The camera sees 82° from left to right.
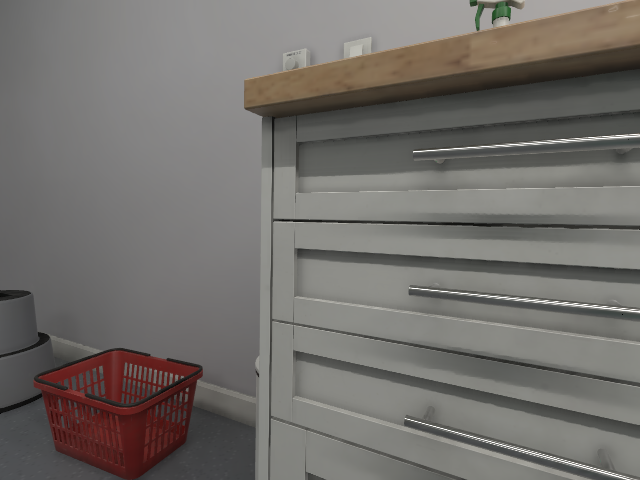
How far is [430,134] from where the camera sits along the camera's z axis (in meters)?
0.423

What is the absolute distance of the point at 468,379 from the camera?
406 millimetres

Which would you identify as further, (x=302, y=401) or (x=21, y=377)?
(x=21, y=377)

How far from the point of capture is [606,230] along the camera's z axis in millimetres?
344

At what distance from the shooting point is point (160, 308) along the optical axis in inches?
59.49

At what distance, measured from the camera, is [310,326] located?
19.94 inches

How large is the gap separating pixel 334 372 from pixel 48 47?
222.0 cm

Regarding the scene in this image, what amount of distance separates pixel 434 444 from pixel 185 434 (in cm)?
101.4

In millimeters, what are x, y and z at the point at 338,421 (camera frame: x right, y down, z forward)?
(24, 239, 485)

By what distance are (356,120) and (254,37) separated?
97.9 cm

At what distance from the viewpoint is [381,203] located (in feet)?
1.462

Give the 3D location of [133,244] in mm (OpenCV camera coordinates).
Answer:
(-798, 19, 1577)

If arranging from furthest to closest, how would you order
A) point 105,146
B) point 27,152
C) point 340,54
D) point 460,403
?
point 27,152 → point 105,146 → point 340,54 → point 460,403

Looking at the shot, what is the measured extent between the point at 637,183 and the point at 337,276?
322 mm

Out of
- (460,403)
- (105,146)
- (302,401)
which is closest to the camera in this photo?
(460,403)

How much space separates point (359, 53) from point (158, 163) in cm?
90.6

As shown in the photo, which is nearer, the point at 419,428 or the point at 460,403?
the point at 419,428

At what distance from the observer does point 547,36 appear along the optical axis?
1.069 ft

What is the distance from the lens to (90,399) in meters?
0.996

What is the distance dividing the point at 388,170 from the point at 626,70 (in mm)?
239

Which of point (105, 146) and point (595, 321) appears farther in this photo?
point (105, 146)

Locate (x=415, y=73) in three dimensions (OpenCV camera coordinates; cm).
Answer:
(9.9, -17.2, 38.1)

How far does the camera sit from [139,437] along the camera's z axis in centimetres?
100.0
